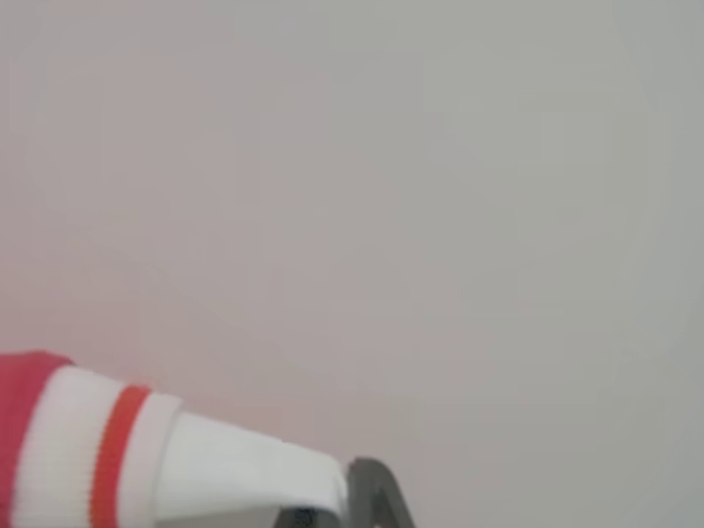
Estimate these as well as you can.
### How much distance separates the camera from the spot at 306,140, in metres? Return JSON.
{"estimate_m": 0.297}

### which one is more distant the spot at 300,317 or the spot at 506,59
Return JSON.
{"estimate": "spot at 300,317"}

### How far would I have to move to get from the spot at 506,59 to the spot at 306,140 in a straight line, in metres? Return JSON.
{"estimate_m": 0.080}

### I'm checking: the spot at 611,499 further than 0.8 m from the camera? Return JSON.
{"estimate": false}

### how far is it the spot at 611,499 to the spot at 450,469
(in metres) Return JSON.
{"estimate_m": 0.076}

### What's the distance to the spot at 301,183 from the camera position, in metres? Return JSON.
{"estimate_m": 0.302}

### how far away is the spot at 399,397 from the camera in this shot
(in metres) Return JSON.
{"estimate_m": 0.333}

